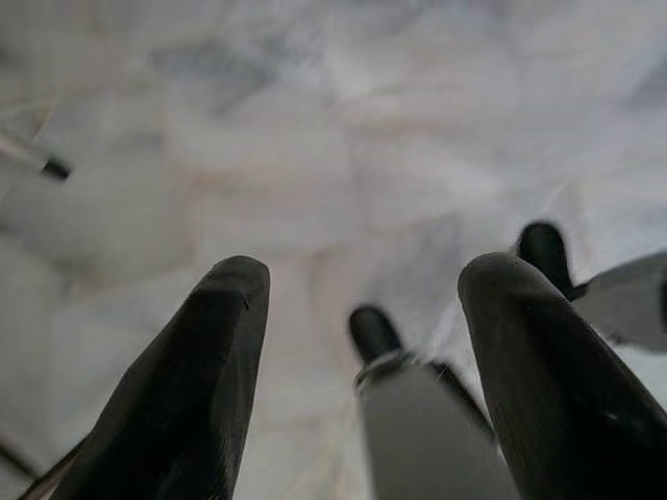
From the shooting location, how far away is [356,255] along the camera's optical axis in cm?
64.3

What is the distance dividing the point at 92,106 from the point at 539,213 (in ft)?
2.588

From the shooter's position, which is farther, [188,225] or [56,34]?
[56,34]

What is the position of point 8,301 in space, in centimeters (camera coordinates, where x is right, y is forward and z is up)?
(-59.5, 74.7, -10.1)

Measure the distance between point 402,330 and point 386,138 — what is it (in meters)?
0.294

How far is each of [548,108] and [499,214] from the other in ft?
0.561

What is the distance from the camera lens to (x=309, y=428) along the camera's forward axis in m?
0.653

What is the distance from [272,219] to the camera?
25.45 inches

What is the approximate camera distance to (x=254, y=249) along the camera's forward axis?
0.649m

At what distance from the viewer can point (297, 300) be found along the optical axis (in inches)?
25.55

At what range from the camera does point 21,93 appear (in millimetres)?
818

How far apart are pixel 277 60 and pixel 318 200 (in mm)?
222

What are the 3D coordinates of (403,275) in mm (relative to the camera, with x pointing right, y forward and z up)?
(96, 643, -45)

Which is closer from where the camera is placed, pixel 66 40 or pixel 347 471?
pixel 347 471

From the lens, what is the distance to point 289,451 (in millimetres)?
655

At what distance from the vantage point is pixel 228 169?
64.8 centimetres

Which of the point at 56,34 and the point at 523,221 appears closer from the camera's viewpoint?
the point at 523,221

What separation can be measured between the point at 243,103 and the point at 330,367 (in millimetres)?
427

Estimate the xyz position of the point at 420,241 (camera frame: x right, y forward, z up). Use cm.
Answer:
(12.1, 64.0, 0.7)

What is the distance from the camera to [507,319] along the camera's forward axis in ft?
0.250

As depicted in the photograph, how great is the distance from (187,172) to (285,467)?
48.7cm
